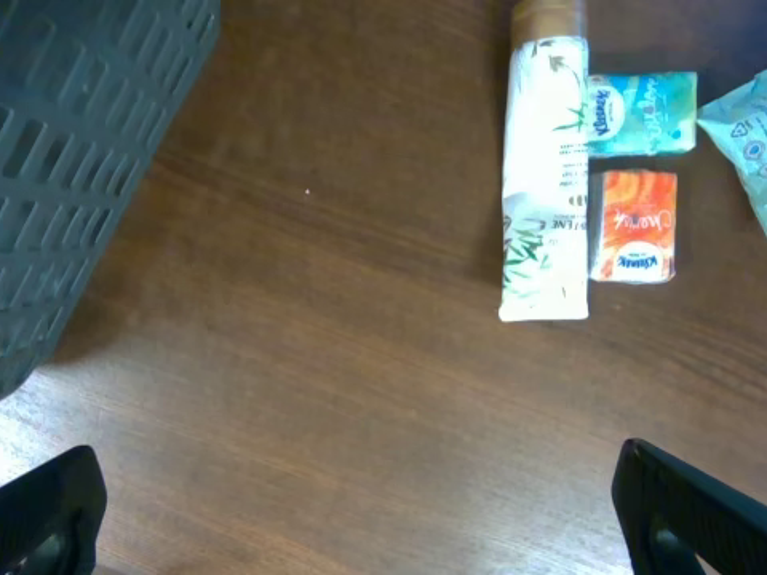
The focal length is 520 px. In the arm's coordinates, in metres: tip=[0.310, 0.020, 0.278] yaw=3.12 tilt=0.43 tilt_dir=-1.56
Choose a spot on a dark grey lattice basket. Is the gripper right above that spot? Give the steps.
Dark grey lattice basket: pixel (18, 95)
Spot straight below the gripper: (367, 324)
Gap right in the picture ~ -0.136 m
Gap up in the picture ~ 0.104 m
Picture right, in the arm's axes = (cos(yaw), sin(yaw)) = (cos(3.12), sin(3.12)) = (-1.000, 0.022)
Picture up, in the arm's axes = (-sin(yaw), cos(yaw)) = (-0.022, -1.000)
Move = gap right * picture right + gap up * picture up = -0.136 * (-1.000, 0.022) + 0.104 * (-0.022, -1.000) = (0.134, -0.107) m
New position = tip + move = (0.310, 0.020) + (0.134, -0.107) = (0.444, -0.087) m
Length of the move = sqrt(0.134**2 + (-0.107)**2) = 0.171 m
Lined up (within 0.02 m)? 0.171 >= 0.02, so no
